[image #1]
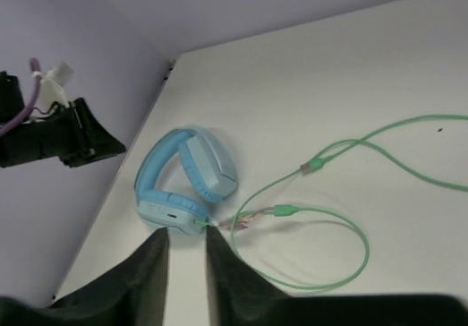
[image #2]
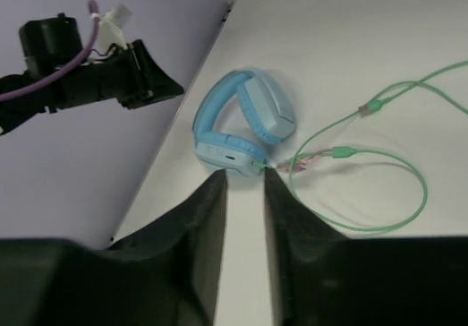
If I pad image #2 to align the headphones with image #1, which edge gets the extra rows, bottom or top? top
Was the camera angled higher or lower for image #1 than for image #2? higher
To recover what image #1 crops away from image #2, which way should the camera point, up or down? down
